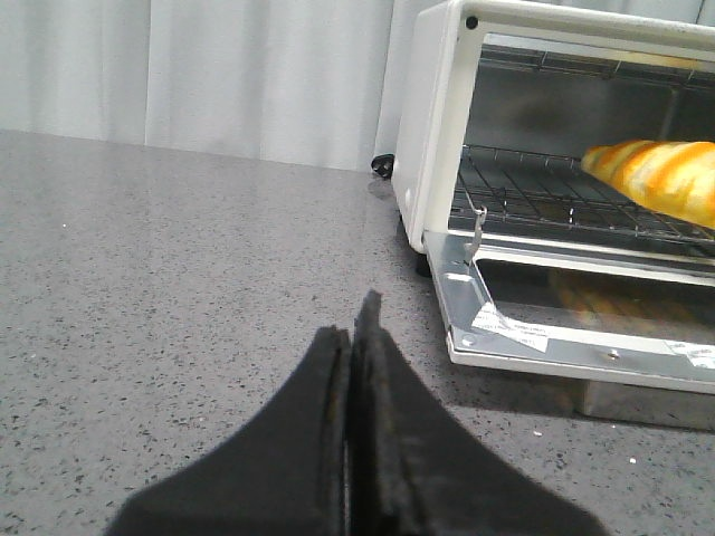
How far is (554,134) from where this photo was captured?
60.7 centimetres

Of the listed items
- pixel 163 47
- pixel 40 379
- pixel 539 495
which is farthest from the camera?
pixel 163 47

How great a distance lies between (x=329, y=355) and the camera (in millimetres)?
107

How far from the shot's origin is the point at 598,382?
274mm

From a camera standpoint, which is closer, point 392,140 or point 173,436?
point 173,436

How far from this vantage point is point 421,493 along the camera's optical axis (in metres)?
0.061

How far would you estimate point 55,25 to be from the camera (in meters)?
0.693

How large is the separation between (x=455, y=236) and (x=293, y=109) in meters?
0.414

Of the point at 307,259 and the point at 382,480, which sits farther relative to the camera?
the point at 307,259

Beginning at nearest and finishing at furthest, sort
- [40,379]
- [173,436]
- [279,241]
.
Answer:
[173,436], [40,379], [279,241]

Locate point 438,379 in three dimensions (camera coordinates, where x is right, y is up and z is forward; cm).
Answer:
(4.4, -7.4, 30.0)

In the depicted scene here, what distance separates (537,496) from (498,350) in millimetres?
214

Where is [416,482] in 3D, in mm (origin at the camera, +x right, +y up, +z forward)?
(7, -27, 63)

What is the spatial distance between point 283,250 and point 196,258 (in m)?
0.072

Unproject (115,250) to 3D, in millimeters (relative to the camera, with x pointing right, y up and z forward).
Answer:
(-183, -6, 415)

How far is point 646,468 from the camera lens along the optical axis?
251mm

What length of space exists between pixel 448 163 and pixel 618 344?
0.166 metres

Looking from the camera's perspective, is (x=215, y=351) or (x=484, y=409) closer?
(x=484, y=409)

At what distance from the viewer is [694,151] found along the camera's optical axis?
38.5 centimetres

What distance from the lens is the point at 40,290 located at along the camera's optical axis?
341 mm

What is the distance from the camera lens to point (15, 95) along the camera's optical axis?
724 mm

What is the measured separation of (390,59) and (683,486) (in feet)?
1.975

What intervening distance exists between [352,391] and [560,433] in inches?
7.61
